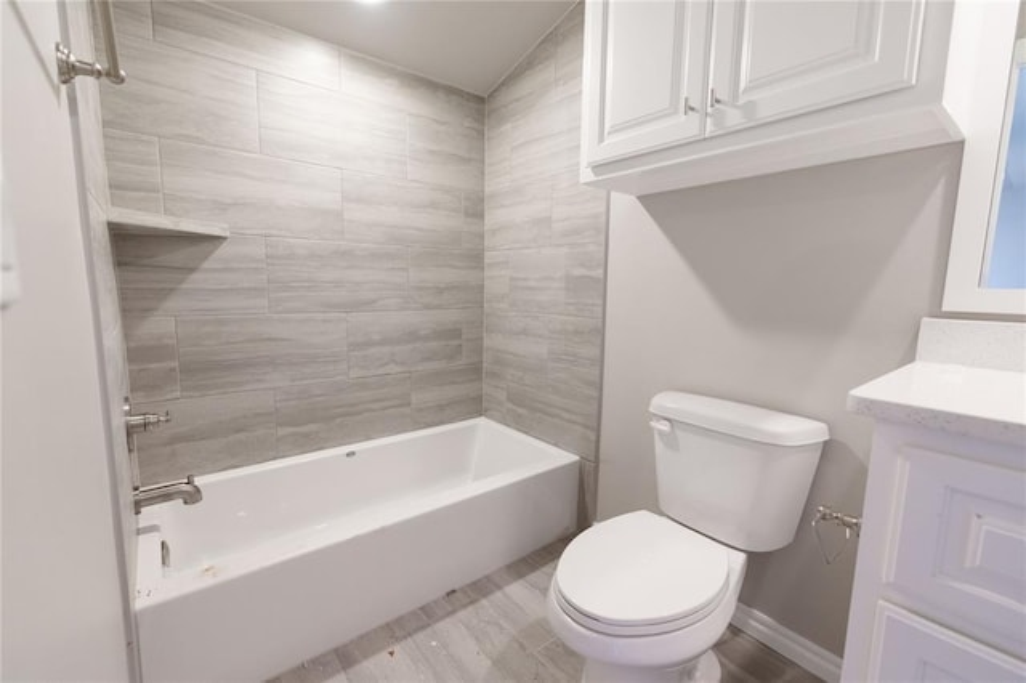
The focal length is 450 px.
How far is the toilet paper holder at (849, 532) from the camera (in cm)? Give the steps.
Edges: (828, 507), (828, 564)
Real size ~ 16.9 cm
Size in pixels = 564 - 507 = 57 px
Distance from the camera = focal length * real size / size in pixels = 450 * 16.9 / 57 = 133.4 cm
